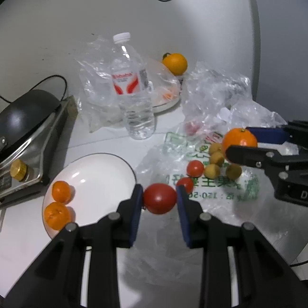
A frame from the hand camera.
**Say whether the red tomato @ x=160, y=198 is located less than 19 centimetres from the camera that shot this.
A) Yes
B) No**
A) Yes

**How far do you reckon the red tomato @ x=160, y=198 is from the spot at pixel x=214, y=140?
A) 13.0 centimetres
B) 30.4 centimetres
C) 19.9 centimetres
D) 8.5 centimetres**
C) 19.9 centimetres

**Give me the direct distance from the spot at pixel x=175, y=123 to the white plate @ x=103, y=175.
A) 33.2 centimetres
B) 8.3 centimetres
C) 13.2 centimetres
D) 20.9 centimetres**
D) 20.9 centimetres

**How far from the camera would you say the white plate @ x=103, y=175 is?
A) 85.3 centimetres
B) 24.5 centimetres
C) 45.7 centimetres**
B) 24.5 centimetres

